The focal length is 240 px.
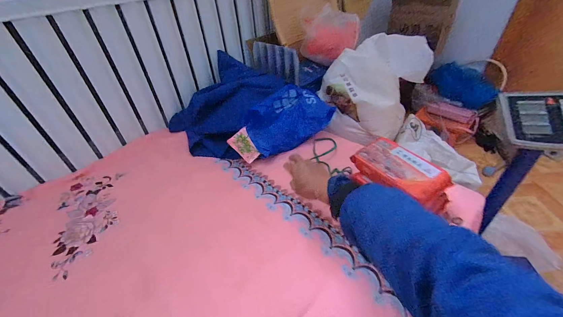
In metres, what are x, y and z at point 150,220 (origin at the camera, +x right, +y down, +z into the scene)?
(-0.345, 0.163, 0.628)

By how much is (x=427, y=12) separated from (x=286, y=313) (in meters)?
1.64

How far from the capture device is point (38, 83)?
0.65m

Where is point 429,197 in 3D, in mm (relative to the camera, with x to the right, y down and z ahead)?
(305, 80, 491)

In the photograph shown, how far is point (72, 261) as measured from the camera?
0.54 metres

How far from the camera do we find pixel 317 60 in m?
1.07

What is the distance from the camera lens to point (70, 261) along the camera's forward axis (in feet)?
1.78

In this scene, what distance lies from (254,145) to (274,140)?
0.217ft

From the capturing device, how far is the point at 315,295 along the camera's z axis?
1.460ft

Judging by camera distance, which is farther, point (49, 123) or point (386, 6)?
point (386, 6)

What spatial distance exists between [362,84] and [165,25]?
0.71 meters

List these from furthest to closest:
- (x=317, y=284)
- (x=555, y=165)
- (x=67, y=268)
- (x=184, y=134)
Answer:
(x=555, y=165) > (x=184, y=134) > (x=67, y=268) > (x=317, y=284)

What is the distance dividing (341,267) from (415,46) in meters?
0.89

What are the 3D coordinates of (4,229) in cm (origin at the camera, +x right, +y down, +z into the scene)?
(-70.5, 18.1, 60.9)

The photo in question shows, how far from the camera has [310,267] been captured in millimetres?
484

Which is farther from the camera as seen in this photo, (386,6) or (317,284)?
(386,6)

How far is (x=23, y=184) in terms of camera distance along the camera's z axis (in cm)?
71.0

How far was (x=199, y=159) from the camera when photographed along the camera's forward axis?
802 millimetres

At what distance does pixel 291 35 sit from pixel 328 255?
3.034 ft

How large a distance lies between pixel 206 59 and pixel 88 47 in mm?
372

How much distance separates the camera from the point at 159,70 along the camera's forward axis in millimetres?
839

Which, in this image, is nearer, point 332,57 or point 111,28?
point 111,28

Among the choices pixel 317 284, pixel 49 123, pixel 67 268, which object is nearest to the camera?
pixel 317 284
